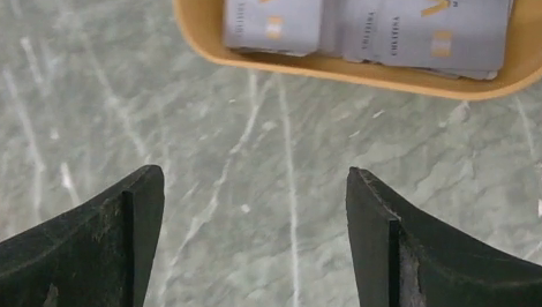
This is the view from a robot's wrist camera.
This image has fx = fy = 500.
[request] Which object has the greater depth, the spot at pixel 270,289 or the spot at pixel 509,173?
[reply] spot at pixel 270,289
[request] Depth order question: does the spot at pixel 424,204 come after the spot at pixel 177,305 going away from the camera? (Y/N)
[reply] N.
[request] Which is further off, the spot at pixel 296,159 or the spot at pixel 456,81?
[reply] spot at pixel 296,159
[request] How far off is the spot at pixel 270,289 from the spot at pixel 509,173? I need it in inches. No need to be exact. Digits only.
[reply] 6
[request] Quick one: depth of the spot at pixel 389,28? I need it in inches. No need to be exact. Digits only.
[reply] 9
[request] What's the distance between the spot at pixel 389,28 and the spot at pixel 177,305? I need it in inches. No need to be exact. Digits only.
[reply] 9
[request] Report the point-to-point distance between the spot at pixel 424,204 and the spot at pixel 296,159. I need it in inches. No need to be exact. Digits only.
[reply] 3
